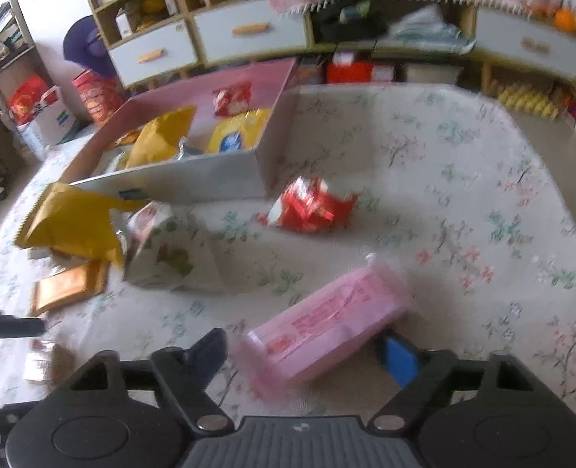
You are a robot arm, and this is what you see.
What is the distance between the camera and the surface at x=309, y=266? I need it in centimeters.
18.8cm or so.
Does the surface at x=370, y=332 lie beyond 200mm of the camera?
no
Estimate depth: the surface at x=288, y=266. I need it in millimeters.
I'd say 191mm.
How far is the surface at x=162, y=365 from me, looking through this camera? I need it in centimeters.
Roughly 8.0cm from the viewpoint.
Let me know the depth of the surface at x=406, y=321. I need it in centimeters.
Roughly 15.3cm.
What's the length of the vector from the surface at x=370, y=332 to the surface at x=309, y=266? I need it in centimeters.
I get 6.9cm.
